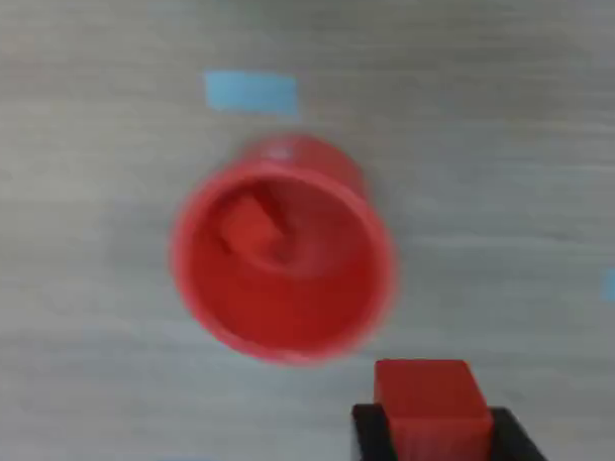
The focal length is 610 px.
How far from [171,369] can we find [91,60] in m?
0.186

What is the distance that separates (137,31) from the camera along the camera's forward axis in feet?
0.973

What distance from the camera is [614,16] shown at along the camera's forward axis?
0.279 m

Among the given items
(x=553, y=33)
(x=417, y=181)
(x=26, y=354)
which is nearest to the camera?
(x=553, y=33)

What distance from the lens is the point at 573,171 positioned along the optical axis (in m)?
0.310

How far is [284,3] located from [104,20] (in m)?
0.086

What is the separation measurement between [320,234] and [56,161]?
0.144 meters

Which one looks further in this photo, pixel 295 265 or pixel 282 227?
pixel 295 265

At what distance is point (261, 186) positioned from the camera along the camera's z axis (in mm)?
306

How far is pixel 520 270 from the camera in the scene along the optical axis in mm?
334

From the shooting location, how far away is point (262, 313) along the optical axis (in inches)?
11.75

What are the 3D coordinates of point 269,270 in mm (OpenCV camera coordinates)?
(-21, 22, 331)

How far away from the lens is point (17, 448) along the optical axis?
0.416 metres

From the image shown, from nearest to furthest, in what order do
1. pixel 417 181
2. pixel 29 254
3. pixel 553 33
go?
pixel 553 33 < pixel 417 181 < pixel 29 254

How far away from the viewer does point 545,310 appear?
1.126 ft

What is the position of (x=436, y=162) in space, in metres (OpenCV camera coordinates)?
(0.065, -0.034, 0.313)

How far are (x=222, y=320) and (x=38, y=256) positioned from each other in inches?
5.38

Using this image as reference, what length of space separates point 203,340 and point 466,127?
7.59 inches

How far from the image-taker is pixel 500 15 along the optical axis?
11.09 inches

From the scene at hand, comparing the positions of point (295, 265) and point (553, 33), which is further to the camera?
point (295, 265)

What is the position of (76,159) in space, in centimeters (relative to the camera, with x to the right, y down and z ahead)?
(-12.1, -3.7, 32.6)

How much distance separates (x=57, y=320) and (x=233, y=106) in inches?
6.77

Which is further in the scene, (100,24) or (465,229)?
(465,229)
